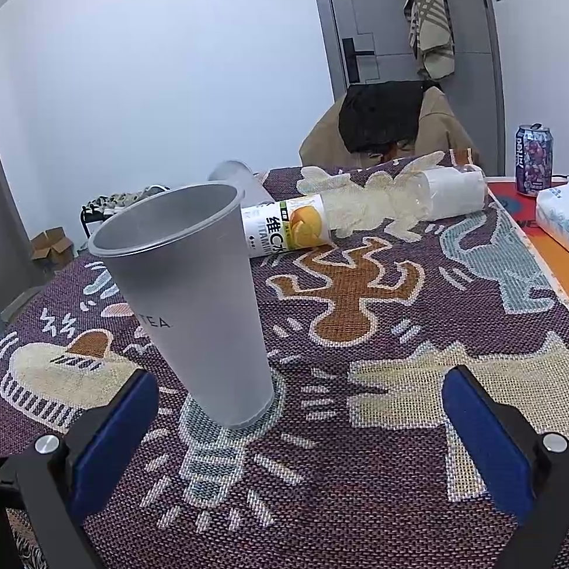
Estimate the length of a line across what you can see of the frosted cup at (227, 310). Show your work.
Real span ≈ 13.8 cm
Endpoints: (148, 197), (271, 373)
Span in pixels = √((271 − 148)² + (373 − 197)²) = 215 px
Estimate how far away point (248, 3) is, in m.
1.47
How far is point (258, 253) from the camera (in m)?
0.43
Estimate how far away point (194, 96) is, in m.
1.75
